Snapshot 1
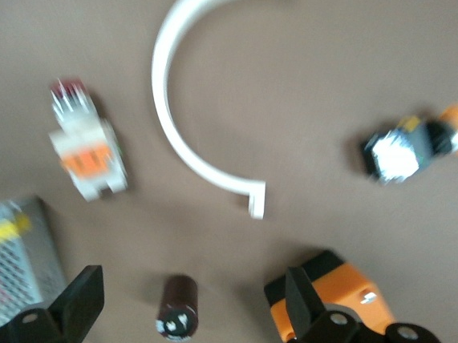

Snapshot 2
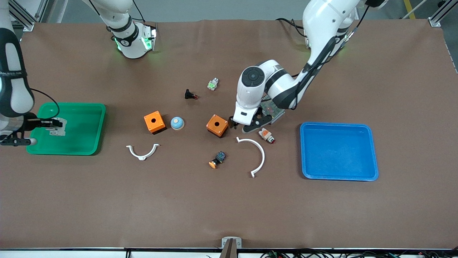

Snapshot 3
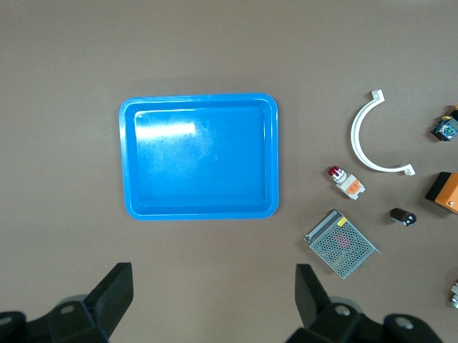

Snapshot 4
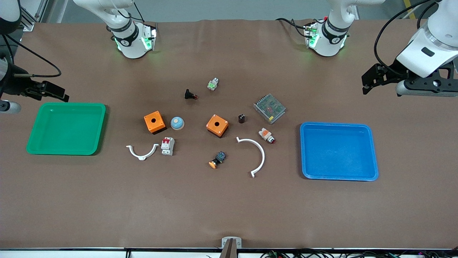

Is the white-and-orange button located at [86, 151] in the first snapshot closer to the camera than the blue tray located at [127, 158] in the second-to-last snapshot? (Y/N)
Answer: Y
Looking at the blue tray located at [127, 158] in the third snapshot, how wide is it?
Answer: 33.8 cm
